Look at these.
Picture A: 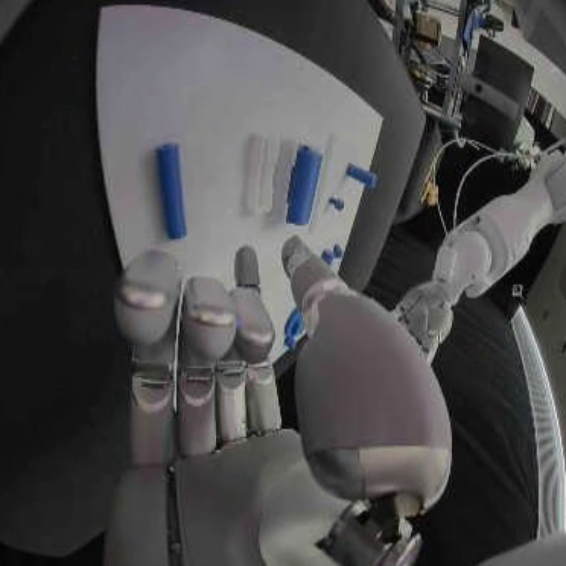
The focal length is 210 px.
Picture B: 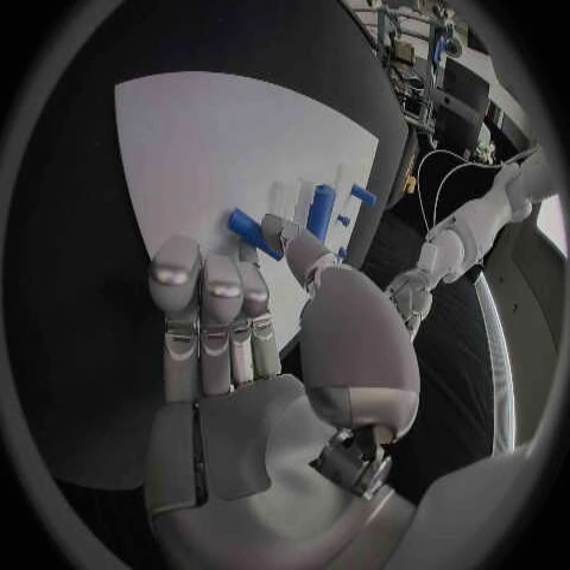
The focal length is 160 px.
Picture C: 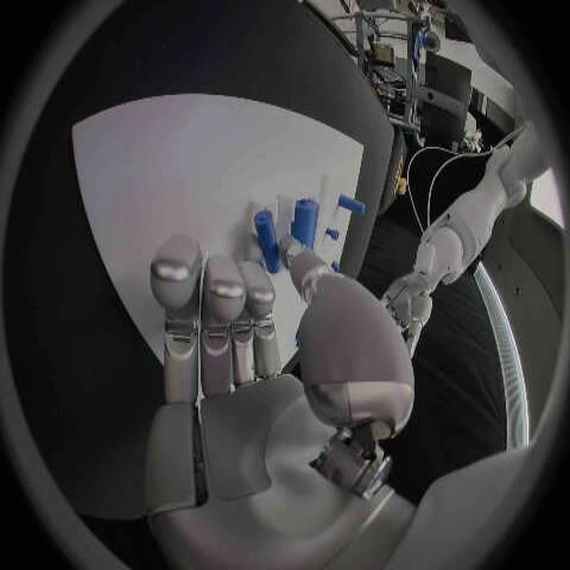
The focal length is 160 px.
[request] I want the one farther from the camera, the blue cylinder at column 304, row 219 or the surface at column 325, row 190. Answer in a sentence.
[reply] The surface at column 325, row 190 is the more distant one.
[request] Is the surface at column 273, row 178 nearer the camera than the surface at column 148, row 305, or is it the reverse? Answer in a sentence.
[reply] Pretty sure it's the surface at column 148, row 305.
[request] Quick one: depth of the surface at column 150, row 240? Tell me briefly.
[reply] Maybe 80 mm.
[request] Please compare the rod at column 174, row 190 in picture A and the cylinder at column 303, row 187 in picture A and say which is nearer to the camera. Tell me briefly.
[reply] the rod
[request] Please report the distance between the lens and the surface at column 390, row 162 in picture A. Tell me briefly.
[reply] 425 mm, roughly.
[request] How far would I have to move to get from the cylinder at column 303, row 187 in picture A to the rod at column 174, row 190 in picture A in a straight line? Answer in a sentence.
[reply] My estimate is 117 mm.
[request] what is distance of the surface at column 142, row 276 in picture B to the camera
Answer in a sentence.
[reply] The camera is 93 mm from the surface at column 142, row 276 in picture B.
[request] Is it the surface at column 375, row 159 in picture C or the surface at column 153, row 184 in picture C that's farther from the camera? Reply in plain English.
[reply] Looks like the surface at column 375, row 159 in picture C.
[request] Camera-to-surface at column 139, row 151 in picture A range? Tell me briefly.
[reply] Roughly 100 mm from the viewpoint.
